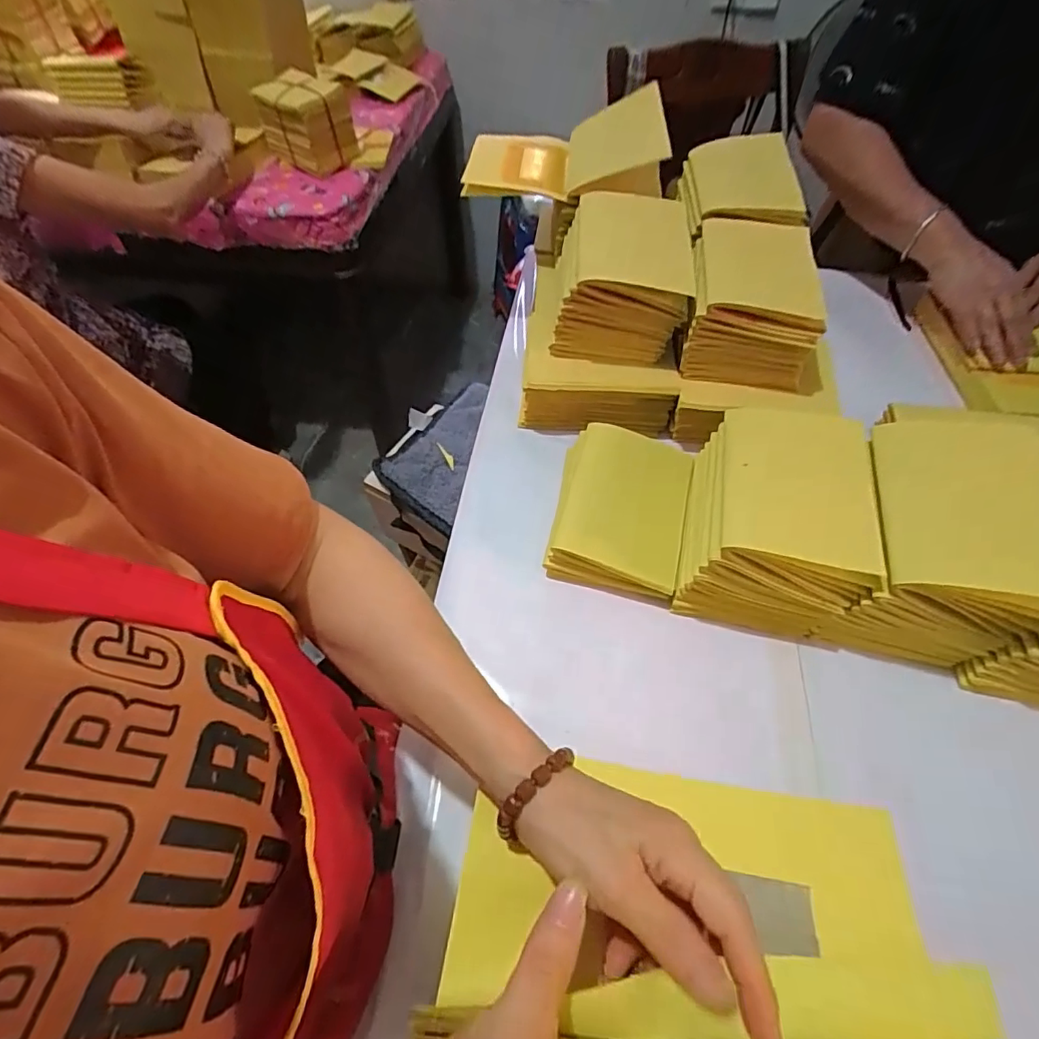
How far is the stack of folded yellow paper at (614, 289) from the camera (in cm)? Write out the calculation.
Edges: (620, 192), (620, 365)
Real size ~ 19.1 cm
Size in pixels = 365 - 192 = 173 px
Focal length ~ 540 px
Depth = focal length * real size / size in pixels = 540 * 19.1 / 173 = 59.6 cm
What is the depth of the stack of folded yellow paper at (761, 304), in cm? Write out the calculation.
Edges: (753, 220), (753, 386)
Real size ~ 17.8 cm
Size in pixels = 386 - 220 = 166 px
Depth = focal length * real size / size in pixels = 540 * 17.8 / 166 = 57.9 cm
